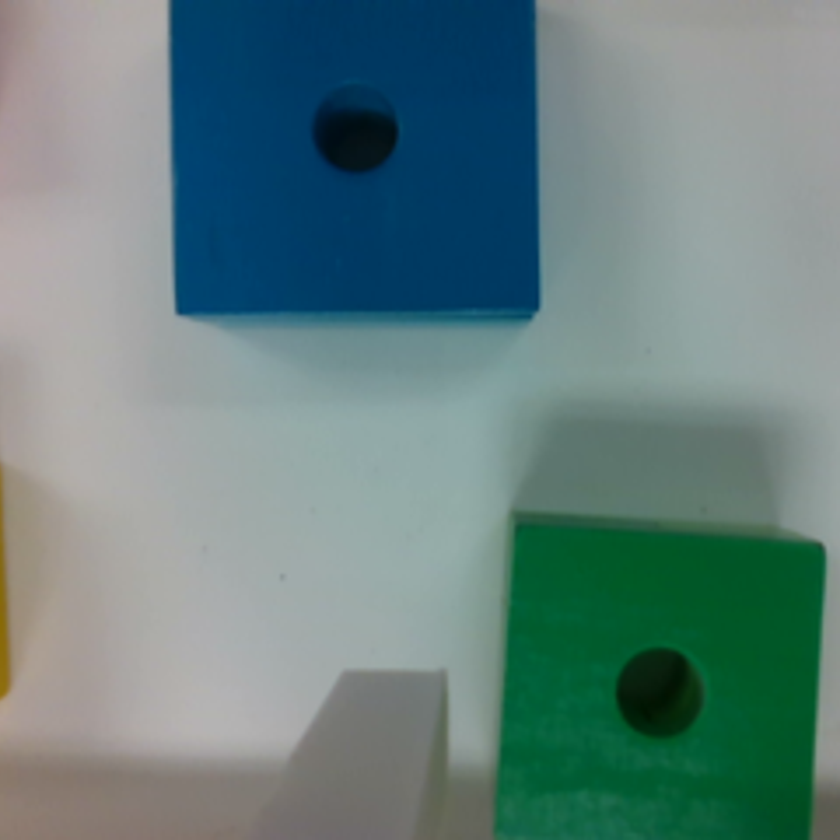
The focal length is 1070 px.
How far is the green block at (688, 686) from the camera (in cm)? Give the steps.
True span ≈ 5.8 cm
Opposite edges: (504, 677), (812, 693)
Span in the image = √((812 - 504)² + (693 - 677)²) = 308 px
Depth = focal length × true span / span in the image = 1070 × 5.8 / 308 = 20.1 cm
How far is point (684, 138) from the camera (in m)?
0.232
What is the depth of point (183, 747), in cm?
23.0
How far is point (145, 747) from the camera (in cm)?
22.9
